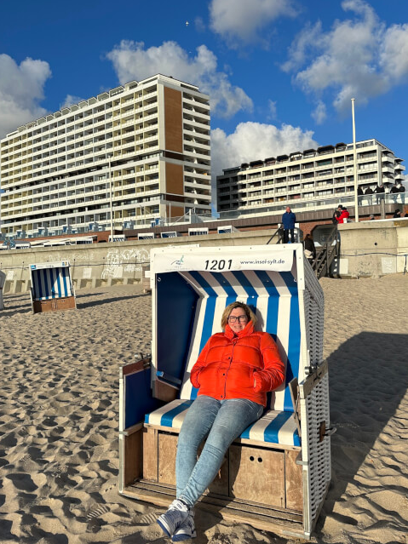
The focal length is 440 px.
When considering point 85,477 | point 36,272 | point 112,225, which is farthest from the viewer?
point 112,225

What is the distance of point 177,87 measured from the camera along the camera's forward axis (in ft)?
245

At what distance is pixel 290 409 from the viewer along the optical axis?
3.46 m

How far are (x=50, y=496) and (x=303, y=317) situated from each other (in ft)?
7.27

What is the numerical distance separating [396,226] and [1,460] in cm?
1657

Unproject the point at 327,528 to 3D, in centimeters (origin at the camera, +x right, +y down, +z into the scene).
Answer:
(76, 159, 277)

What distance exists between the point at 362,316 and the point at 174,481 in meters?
8.32

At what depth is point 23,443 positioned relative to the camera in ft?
13.3

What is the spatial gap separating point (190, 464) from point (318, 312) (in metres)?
1.60

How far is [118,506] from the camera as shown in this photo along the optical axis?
302 centimetres

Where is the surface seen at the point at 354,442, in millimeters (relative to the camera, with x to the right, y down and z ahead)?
(1349, 1521, 3974)

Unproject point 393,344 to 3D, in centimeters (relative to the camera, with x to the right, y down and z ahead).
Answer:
(335, 128, 782)

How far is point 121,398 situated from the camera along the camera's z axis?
318 centimetres

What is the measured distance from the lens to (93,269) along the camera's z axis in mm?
25955

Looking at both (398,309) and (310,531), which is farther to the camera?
(398,309)

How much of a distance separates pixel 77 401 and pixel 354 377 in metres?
3.60

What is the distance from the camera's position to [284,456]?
112 inches

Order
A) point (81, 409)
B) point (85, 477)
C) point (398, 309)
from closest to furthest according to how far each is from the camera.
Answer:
point (85, 477) → point (81, 409) → point (398, 309)

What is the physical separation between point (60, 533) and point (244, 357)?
1.65m

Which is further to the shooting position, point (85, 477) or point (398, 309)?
point (398, 309)

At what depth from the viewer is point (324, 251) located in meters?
17.5

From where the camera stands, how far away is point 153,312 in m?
3.73

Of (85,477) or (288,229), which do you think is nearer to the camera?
(85,477)
